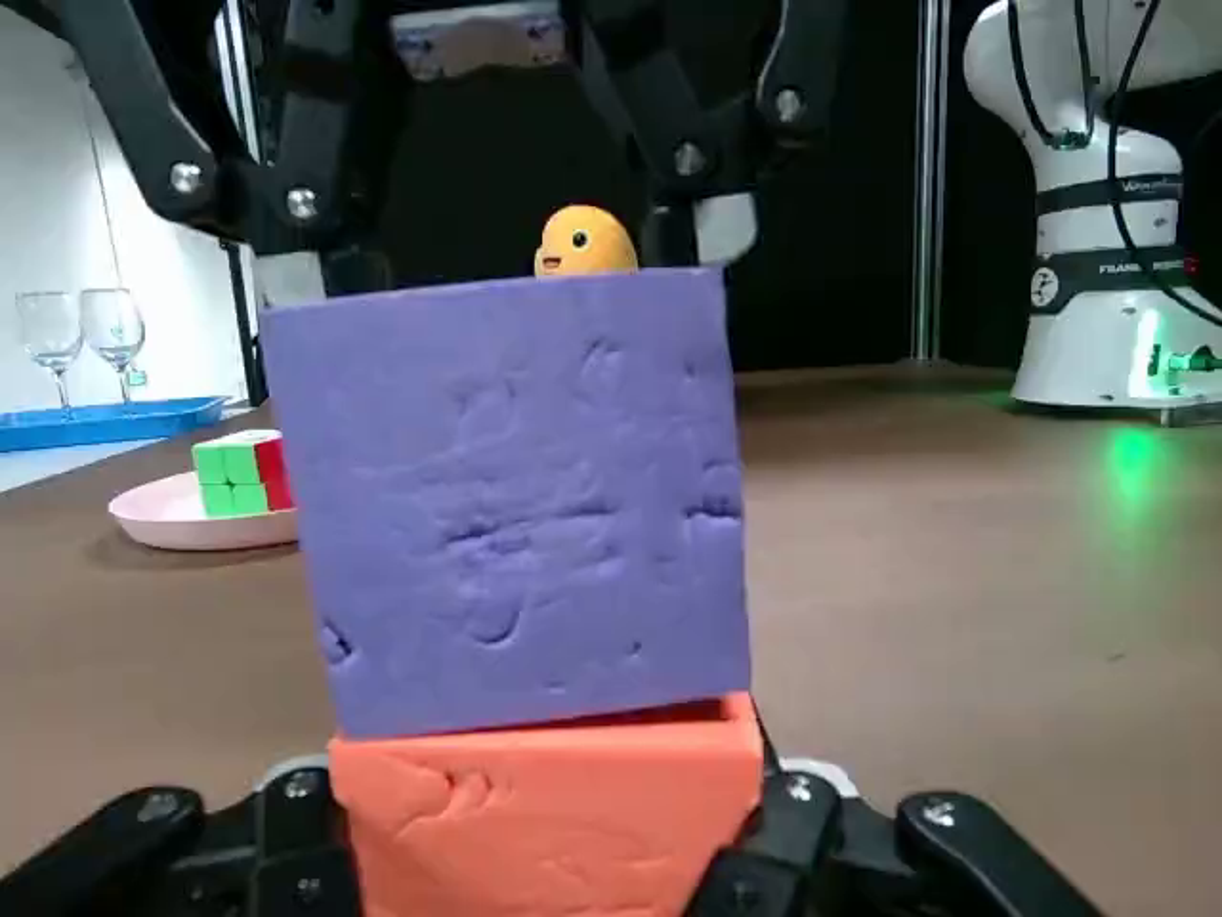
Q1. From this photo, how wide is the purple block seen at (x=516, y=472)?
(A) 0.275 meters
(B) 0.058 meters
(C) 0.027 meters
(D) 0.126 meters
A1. B

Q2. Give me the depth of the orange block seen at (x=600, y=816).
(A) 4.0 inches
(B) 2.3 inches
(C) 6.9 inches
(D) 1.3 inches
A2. A

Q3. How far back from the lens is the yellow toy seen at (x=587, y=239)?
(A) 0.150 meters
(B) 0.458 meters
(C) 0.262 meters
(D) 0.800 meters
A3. D

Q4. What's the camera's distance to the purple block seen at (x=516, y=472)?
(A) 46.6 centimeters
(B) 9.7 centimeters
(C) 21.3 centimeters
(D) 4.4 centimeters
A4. B

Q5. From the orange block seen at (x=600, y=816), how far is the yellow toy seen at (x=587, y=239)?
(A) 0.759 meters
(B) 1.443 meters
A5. A

